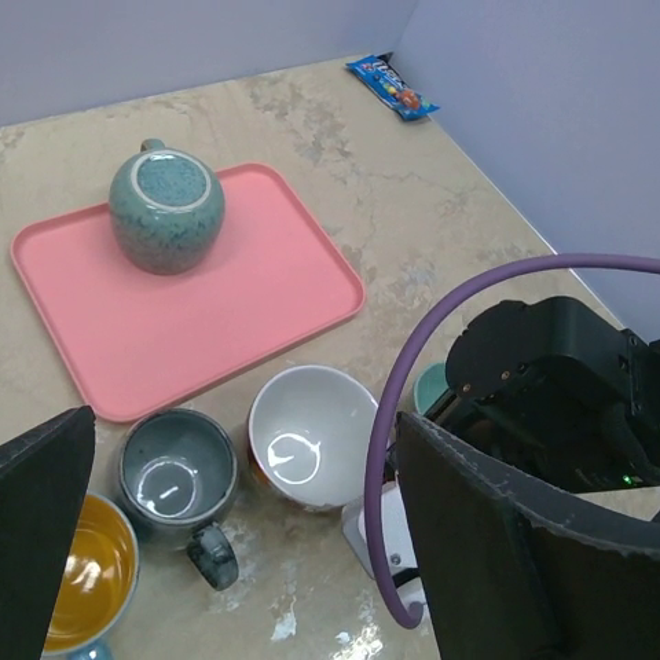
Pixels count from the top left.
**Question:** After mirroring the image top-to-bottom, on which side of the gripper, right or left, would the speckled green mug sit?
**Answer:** Left

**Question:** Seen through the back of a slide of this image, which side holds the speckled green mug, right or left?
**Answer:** Right

